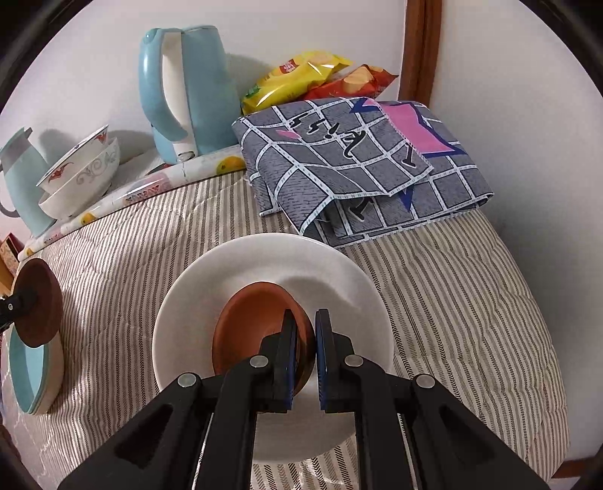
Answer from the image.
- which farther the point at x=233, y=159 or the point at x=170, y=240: the point at x=233, y=159
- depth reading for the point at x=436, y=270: 188 millimeters
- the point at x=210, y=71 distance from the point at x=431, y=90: 437 millimeters
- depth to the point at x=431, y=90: 350 millimeters
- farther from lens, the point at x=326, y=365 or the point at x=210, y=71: the point at x=210, y=71
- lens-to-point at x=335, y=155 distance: 215 millimeters
